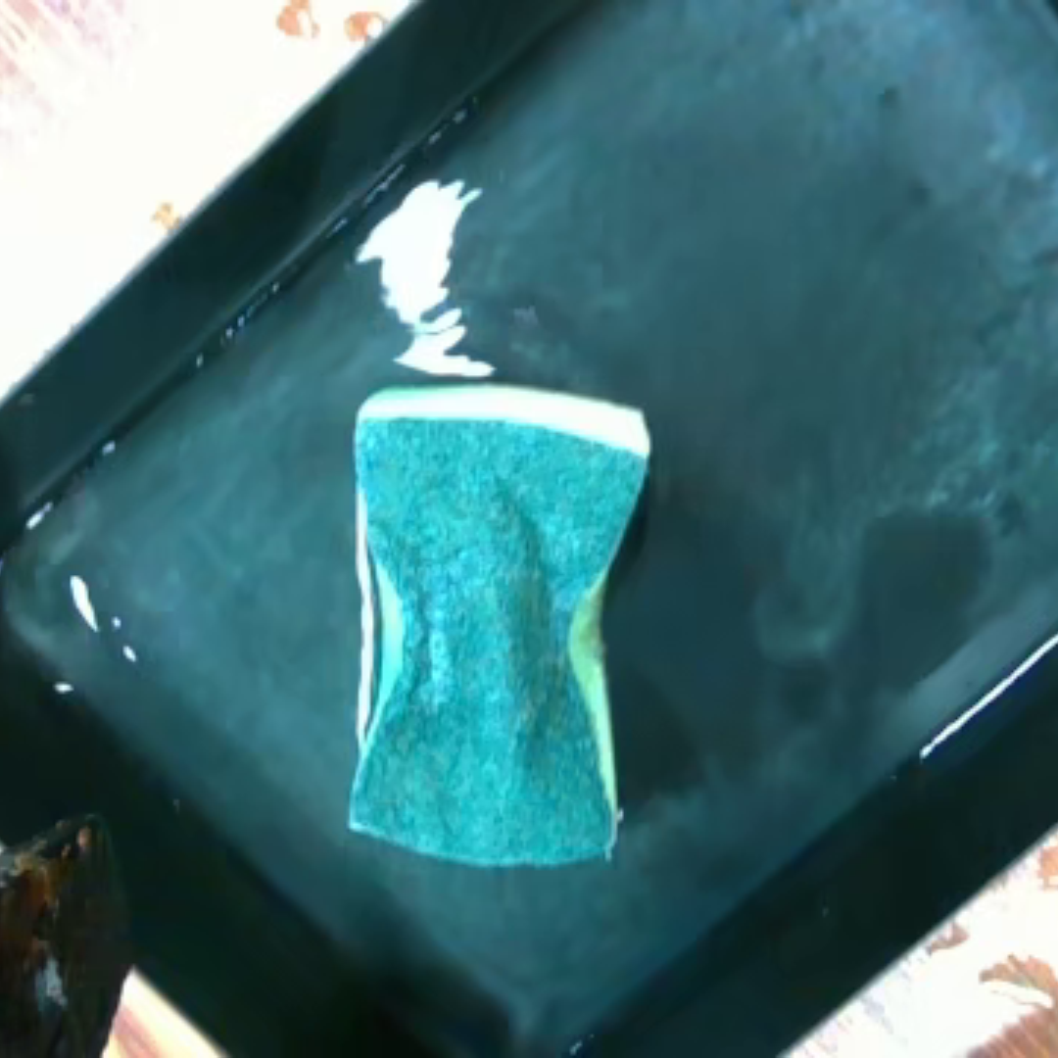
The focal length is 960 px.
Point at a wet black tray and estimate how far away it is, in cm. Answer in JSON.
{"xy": [985, 351], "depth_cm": 20.6}
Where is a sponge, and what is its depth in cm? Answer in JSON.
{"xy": [495, 636], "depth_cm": 17.6}
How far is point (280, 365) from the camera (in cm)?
20.1
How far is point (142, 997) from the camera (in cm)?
22.2
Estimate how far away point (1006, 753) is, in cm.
20.2
